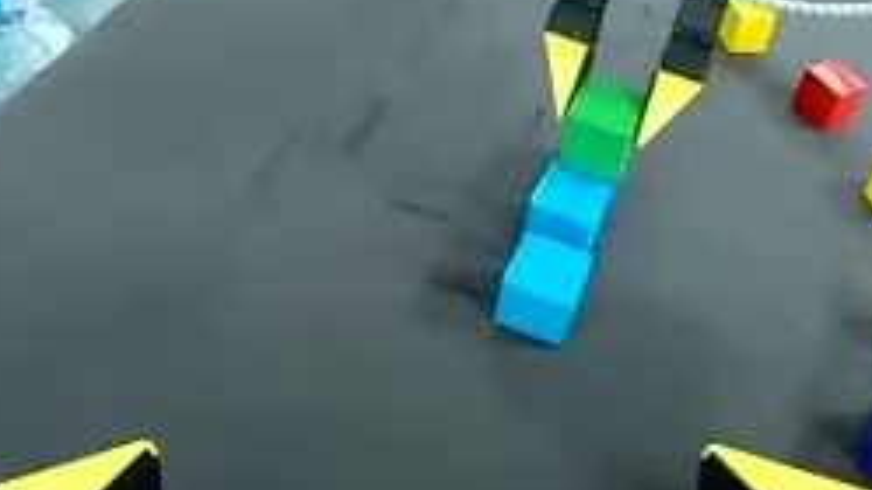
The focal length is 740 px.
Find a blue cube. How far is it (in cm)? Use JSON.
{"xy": [544, 285], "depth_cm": 28.4}
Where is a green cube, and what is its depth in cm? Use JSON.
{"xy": [607, 110], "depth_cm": 31.3}
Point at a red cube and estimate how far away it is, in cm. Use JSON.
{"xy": [831, 92], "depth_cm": 39.0}
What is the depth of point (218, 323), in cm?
29.9
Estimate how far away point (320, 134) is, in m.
0.385
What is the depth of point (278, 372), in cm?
28.4
